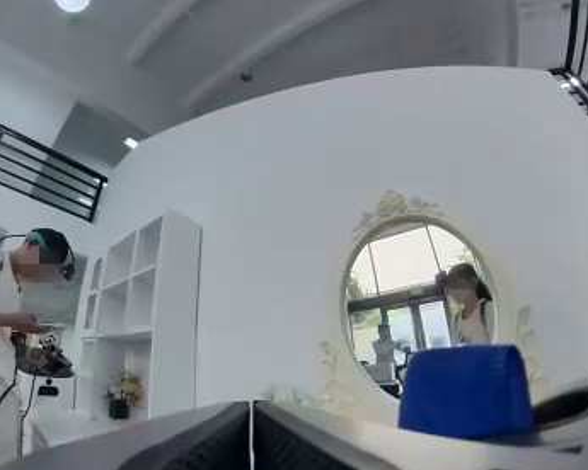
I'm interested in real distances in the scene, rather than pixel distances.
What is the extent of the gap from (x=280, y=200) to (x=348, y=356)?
2.412ft

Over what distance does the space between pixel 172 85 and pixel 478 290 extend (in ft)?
18.281

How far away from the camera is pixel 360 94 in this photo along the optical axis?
1.201 meters

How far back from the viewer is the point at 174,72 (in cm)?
415.0

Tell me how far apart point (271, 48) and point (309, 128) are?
12.440ft

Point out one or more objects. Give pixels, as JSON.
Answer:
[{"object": "cloth", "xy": [466, 390]}]

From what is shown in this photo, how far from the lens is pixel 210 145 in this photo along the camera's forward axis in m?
1.773

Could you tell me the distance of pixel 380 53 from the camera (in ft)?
13.075

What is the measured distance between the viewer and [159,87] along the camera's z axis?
4.334 meters

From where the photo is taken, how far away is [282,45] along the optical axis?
3.957m

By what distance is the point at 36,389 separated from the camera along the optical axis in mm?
1105

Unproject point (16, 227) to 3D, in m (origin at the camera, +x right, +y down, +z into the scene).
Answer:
(-3.005, -0.207, 1.853)

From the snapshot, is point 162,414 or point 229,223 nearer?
point 162,414

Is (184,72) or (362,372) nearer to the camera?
(362,372)

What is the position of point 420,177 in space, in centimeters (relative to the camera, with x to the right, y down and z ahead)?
(44.0, -20.3, 88.2)

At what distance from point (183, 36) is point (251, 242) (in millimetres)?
4527

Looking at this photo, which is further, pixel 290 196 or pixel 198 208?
pixel 198 208

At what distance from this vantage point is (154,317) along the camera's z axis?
3.241ft
